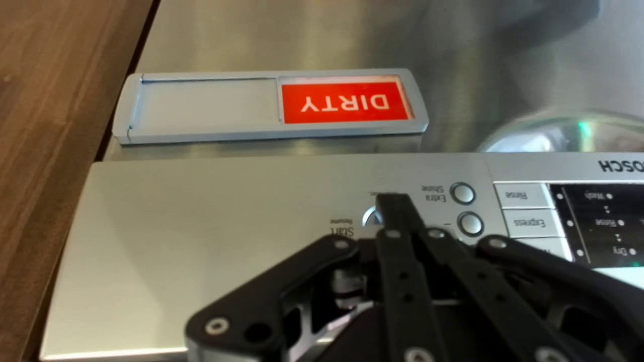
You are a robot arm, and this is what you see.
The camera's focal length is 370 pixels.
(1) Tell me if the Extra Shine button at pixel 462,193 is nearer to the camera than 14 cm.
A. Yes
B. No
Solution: B
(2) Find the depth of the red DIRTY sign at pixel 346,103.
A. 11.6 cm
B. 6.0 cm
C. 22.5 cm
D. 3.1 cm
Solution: C
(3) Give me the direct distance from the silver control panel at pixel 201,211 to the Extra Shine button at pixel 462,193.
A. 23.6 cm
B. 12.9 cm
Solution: B
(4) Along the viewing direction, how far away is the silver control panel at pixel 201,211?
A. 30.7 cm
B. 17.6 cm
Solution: B
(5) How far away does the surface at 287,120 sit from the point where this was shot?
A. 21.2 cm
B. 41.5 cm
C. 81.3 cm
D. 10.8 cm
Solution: A
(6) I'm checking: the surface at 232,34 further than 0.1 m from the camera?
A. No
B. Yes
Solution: B
